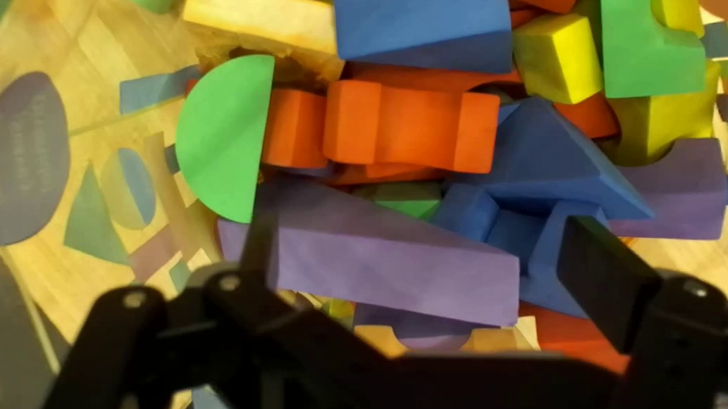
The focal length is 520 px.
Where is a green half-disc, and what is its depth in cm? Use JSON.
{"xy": [224, 140], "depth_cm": 24.0}
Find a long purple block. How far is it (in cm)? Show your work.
Location: (397, 267)
Edge pixels: (377, 306), (395, 211)
Span in the image = sqrt((395 - 377)^2 + (306 - 211)^2) = 97 px
Actual span ≈ 4.8 cm
Distance = focal length * actual span / span in the image = 520 * 4.8 / 97 = 25.7 cm
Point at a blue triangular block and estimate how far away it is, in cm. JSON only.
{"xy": [552, 162], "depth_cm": 23.5}
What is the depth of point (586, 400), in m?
0.084
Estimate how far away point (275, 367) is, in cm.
9.1
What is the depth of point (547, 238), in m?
0.228
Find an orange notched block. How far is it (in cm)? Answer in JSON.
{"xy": [414, 127], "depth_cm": 24.7}
